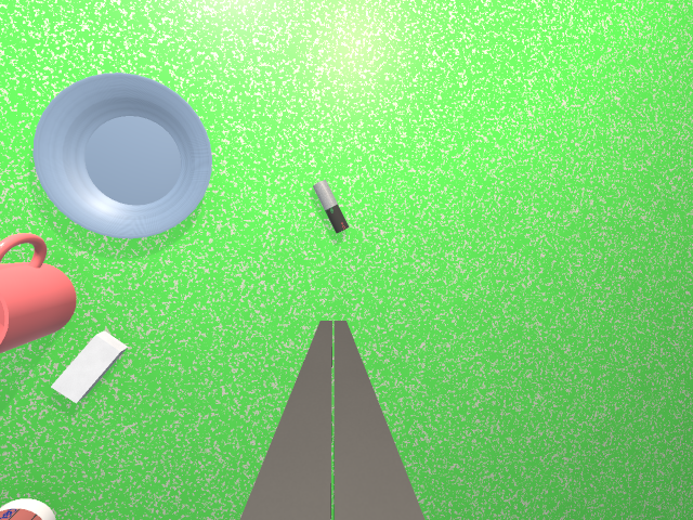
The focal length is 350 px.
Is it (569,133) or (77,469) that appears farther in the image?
(569,133)

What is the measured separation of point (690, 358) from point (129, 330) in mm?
814

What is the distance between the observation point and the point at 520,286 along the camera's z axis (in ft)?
1.616

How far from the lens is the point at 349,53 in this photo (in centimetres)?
43.7

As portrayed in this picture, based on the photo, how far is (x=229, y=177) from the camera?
41.9 cm

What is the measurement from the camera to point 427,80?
1.494 feet

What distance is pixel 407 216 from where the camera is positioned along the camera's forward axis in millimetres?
459

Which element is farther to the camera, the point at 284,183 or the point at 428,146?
the point at 428,146

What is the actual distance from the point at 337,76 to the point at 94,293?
15.25 inches

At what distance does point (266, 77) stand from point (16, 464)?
0.531m

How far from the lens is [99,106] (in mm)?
382

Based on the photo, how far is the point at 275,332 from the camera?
1.434 feet

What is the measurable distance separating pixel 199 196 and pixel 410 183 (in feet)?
0.855

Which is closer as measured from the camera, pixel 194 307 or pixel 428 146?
pixel 194 307

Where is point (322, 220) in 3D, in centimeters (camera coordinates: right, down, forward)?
(-3.1, -5.0, 44.1)

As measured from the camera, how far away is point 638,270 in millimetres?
525

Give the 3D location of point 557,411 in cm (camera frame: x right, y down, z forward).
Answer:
(31.0, 22.3, 51.3)
